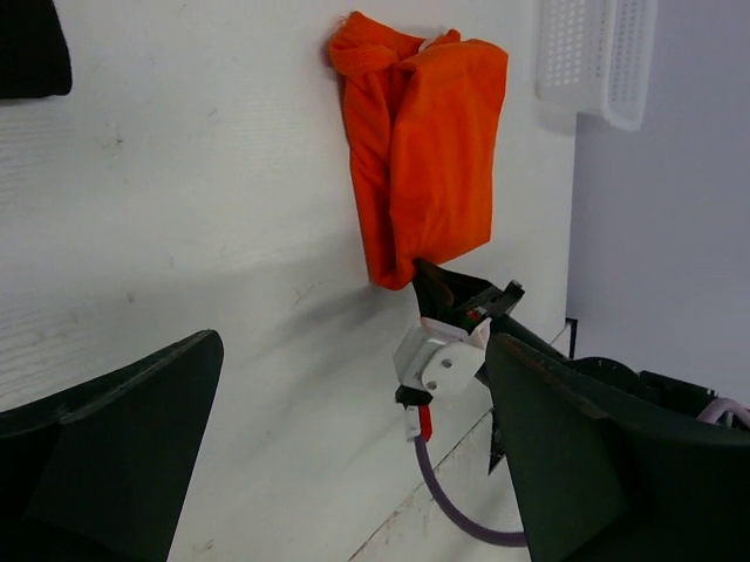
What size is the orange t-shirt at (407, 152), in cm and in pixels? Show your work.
Actual span ≈ 22.0 cm
Opposite edges: (394, 289), (419, 38)
Span in the image = √((419 - 394)² + (289 - 38)²) = 252 px
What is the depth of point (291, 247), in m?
0.337
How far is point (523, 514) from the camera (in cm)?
11.6
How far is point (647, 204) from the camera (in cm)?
84.5
